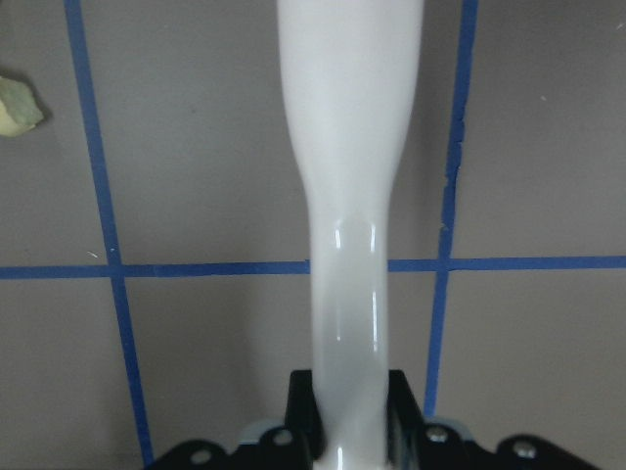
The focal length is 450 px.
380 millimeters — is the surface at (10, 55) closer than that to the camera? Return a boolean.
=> True
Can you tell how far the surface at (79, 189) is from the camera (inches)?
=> About 12.1 inches.
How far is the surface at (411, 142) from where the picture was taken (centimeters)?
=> Around 30.3 centimeters.
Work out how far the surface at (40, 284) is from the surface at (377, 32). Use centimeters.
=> The distance is about 31.5 centimeters.
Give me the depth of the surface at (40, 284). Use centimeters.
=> Approximately 33.0 centimeters.
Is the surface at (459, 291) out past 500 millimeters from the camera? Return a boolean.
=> False
